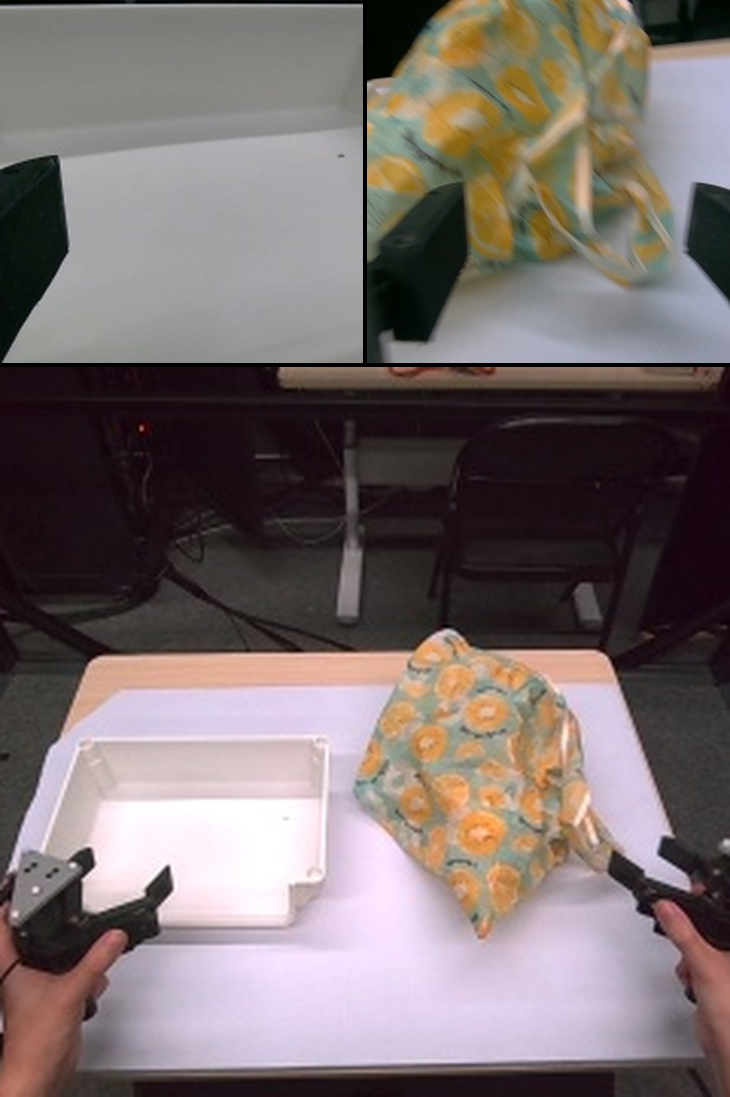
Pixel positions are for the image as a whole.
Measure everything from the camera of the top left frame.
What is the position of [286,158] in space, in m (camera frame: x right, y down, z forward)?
(0.070, -0.016, 0.275)

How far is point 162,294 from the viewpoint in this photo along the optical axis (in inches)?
7.91

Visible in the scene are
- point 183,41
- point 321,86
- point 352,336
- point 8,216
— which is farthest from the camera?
point 321,86

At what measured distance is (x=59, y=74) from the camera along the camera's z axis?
0.260 metres

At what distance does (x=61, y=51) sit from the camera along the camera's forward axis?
0.253 meters

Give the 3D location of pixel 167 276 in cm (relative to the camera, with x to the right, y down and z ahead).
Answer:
(-0.6, 4.6, 20.8)

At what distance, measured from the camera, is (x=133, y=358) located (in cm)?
17.9

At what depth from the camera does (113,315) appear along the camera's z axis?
192 mm

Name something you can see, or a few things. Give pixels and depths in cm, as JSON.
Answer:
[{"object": "tray floor", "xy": [239, 234], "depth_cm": 22.8}]

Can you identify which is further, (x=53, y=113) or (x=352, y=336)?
(x=53, y=113)

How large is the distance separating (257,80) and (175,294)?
16.3 centimetres

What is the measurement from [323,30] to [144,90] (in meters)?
0.128

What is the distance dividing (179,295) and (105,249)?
4.5 cm

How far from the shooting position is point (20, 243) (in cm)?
7.7

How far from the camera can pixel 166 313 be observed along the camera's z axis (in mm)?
194

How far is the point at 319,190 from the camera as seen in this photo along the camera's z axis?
25.4 cm

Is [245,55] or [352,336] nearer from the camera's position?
[352,336]

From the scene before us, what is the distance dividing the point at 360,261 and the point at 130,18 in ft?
0.618
